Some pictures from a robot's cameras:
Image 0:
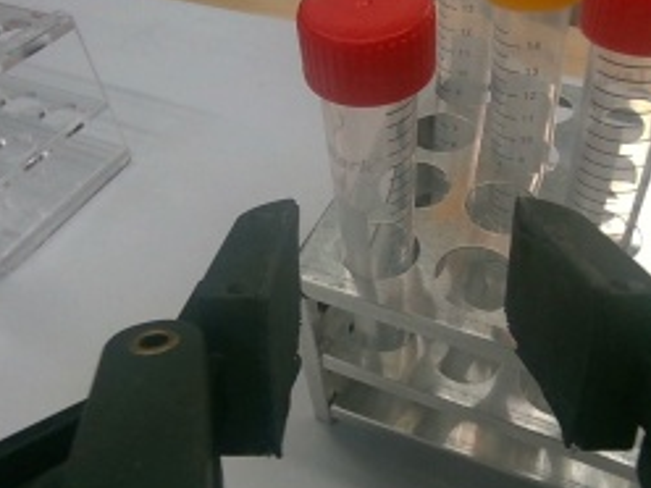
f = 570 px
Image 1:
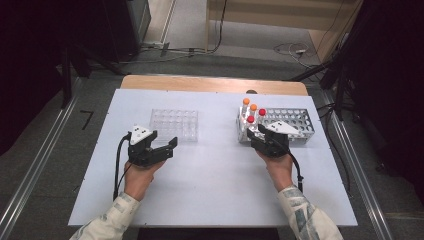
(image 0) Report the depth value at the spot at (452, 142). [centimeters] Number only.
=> 15.7
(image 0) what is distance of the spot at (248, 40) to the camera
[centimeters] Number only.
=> 35.3
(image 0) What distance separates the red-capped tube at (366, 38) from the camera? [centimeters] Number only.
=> 8.0
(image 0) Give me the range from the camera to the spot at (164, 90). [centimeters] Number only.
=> 32.2
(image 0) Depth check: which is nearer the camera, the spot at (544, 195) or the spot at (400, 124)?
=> spot at (400, 124)
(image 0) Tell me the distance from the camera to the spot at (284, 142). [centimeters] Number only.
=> 28.3
